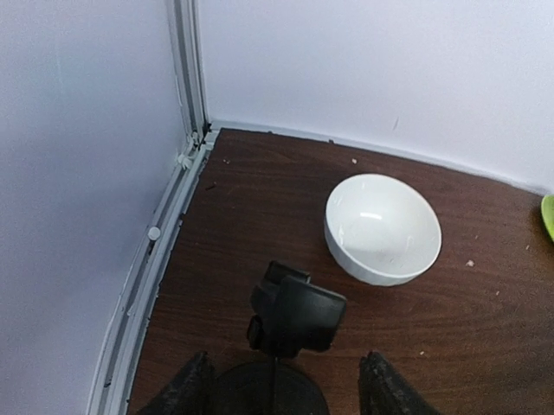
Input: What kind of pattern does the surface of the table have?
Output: It has a dark brown wood-grain pattern.
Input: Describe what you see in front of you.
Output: A white bowl sits on a dark brown wood-grain surface enclosed by pale panels, with a black device in the foreground and part of a green object at the right edge.
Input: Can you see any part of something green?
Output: Yes, at the right edge.
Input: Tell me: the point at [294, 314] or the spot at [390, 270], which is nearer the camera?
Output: The point at [294, 314] is nearer.
